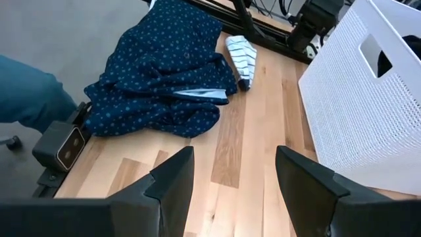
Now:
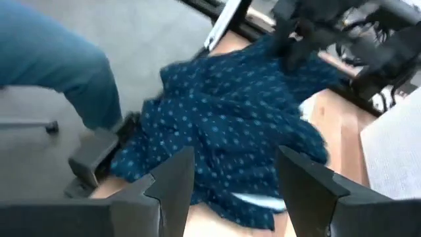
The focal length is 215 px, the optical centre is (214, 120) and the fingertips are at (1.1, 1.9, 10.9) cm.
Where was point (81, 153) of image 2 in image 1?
[42, 143]
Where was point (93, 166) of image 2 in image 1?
[57, 152]
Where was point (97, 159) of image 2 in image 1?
[60, 146]
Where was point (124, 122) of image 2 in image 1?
[78, 110]
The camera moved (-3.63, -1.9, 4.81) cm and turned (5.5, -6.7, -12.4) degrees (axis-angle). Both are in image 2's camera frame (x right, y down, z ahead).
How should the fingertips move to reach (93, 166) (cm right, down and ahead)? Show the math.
Match in image 1: (57, 152)
Lens distortion: small
Corrected for the turn = (57, 152) rotated by (-5.5, 6.7, 12.4) degrees = (86, 140)
Parallax in y = 140 - 166 = -26 px
Pixels from centre = 140 - 120 = 20 px
Depth = (focal length × move down - pixels from centre × move ahead) / parallax = (215 × (-1.9) - 20 × 4.81) / (-26) = (-408.5 - 96.2) / (-26) = -504.7 / (-26) = 19.4 cm
Right of the camera ≈ -11.1 cm
Down from the camera ≈ 4.3 cm
Offset = (right, down, depth) - fingertips = (-11.1, 4.3, 19.4) - (1.1, 1.9, 10.9) = (-12.2, 2.4, 8.5) cm
Is that point where the fingertips would close? no
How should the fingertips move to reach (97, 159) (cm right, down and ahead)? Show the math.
Match in image 1: (60, 146)
Lens distortion: small
Corrected for the turn = (60, 146) rotated by (-5.5, 6.7, 12.4) degrees = (90, 135)
Parallax in y = 135 - 159 = -24 px
Pixels from centre = 135 - 120 = 15 px
Depth = (focal length × move down - pixels from centre × move ahead) / parallax = (215 × (-1.9) - 15 × 4.81) / (-24) = (-408.5 - 72.15) / (-24) = -480.65 / (-24) = 20.0 cm
Right of the camera = (x - centre x) × depth / focal length = (97 - 214) × 20.0 / 215 = -10.9 cm
Down from the camera = (y - centre y) × depth / focal length = (159 - 120) × 20.0 / 215 = 3.6 cm
Offset = (right, down, depth) - fingertips = (-10.9, 3.6, 20.0) - (1.1, 1.9, 10.9) = (-12.0, 1.7, 9.1) cm
Is that point where the fingertips would close? no
